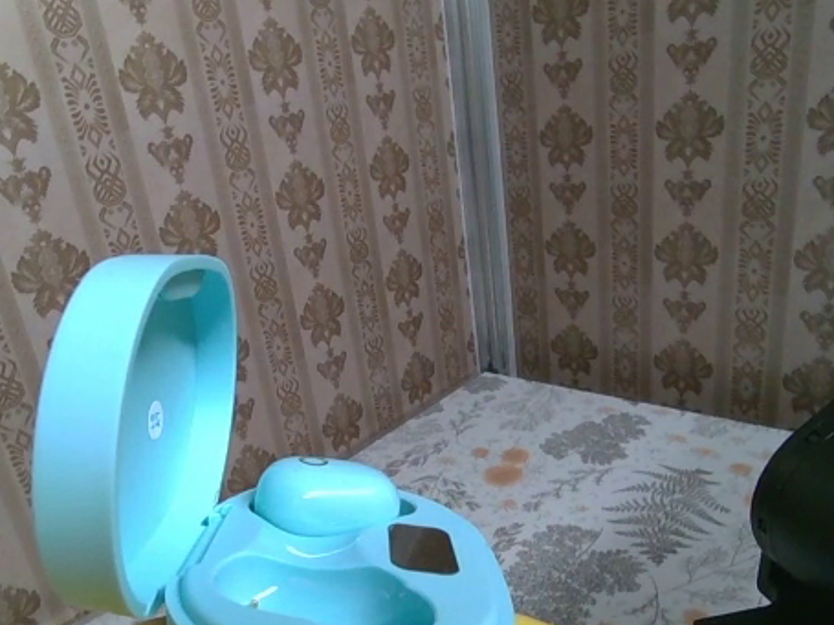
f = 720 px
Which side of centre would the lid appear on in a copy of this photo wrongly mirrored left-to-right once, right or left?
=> Right
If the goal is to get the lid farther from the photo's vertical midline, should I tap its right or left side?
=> Right
